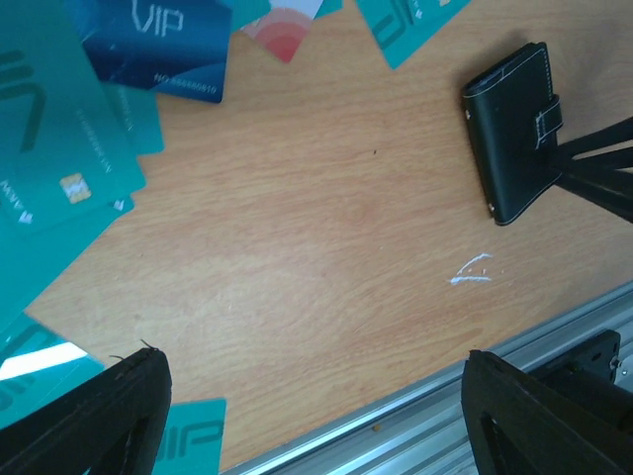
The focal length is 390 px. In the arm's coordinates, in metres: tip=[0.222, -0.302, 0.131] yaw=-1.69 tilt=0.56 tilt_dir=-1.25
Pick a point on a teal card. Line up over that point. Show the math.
Teal card: at (399, 32)
Spot straight below the gripper: (200, 254)
Error right in the picture ≈ 0.119 m
Error up in the picture ≈ 0.120 m
Picture right, in the arm's axes = (cos(yaw), sin(yaw)) = (cos(-1.69), sin(-1.69)) = (-0.119, -0.993)
Picture up, in the arm's axes = (-sin(yaw), cos(yaw)) = (0.993, -0.119)
Move = error right · picture right + error up · picture up = 0.119 · (-0.119, -0.993) + 0.120 · (0.993, -0.119) = (0.105, -0.132) m
Target = tip + move = (0.222, -0.302) + (0.105, -0.132) = (0.327, -0.434) m
Distance to move = √(0.105² + (-0.132)²) = 0.169 m
Lined up to begin with (within 0.02 m)? 0.169 ≥ 0.02, so no
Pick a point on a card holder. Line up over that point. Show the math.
Card holder: at (510, 103)
Spot straight below the gripper: (200, 254)
Error right in the picture ≈ 0.198 m
Error up in the picture ≈ 0.083 m
Picture right, in the arm's axes = (cos(yaw), sin(yaw)) = (cos(-1.69), sin(-1.69)) = (-0.119, -0.993)
Picture up, in the arm's axes = (-sin(yaw), cos(yaw)) = (0.993, -0.119)
Move = error right · picture right + error up · picture up = 0.198 · (-0.119, -0.993) + 0.083 · (0.993, -0.119) = (0.059, -0.206) m
Target = tip + move = (0.222, -0.302) + (0.059, -0.206) = (0.281, -0.508) m
Distance to move = √(0.059² + (-0.206)²) = 0.214 m
Lined up to begin with (within 0.02 m)? 0.214 ≥ 0.02, so no
